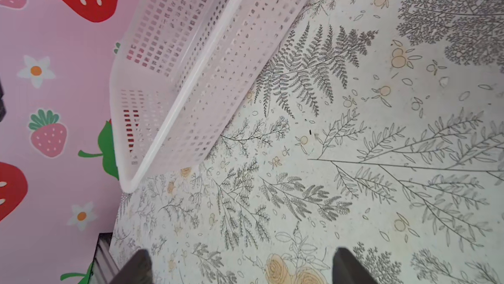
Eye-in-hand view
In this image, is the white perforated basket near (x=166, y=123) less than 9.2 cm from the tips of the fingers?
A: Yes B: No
B
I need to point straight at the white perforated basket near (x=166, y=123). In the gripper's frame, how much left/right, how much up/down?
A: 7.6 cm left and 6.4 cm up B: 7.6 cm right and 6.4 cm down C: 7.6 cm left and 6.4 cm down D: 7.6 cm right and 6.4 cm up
C
